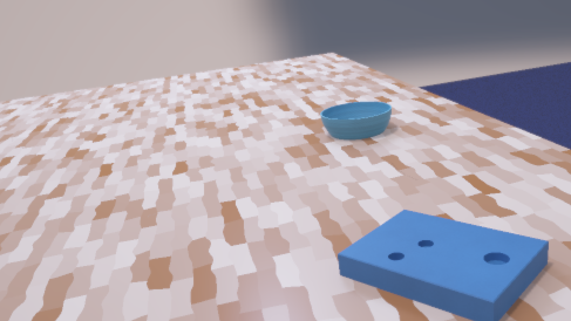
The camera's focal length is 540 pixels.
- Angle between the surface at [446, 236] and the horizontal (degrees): 0°
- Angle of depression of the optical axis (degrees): 18°
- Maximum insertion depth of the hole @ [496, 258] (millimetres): 4 mm
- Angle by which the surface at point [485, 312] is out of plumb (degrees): 0°
